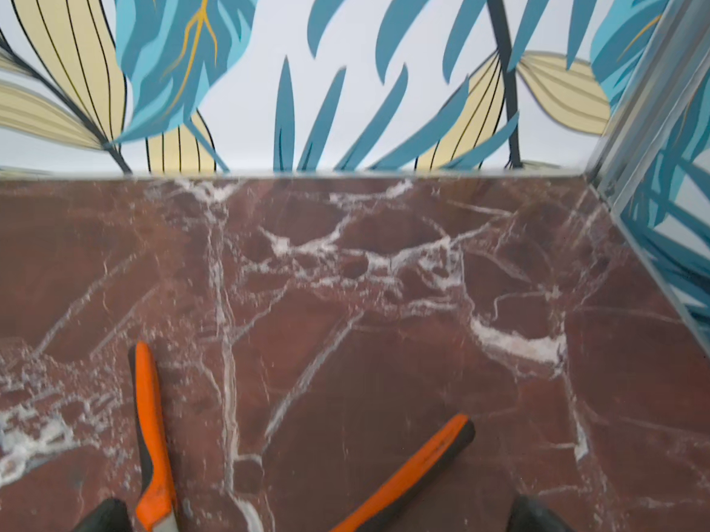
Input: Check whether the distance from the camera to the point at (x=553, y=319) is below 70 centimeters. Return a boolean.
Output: true
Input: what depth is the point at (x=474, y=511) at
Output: Depth: 22.7 centimeters.
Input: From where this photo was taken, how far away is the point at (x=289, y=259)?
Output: 34.6 centimeters from the camera.
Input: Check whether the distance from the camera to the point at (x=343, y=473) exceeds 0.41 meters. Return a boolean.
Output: false
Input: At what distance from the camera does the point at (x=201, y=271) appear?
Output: Around 33.1 centimeters.
